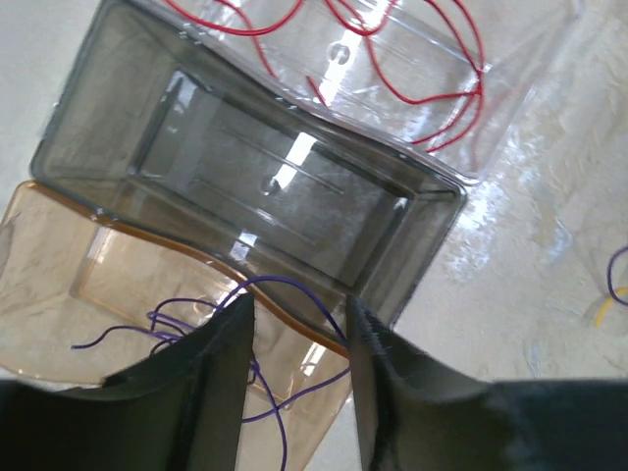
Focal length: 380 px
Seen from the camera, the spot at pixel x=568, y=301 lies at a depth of 9 in.
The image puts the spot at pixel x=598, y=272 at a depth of 9 in.
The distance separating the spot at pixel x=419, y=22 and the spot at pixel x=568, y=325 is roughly 7 in.
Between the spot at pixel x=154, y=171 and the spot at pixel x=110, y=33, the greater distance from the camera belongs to the spot at pixel x=154, y=171.
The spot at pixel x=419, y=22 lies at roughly 8 in from the camera.
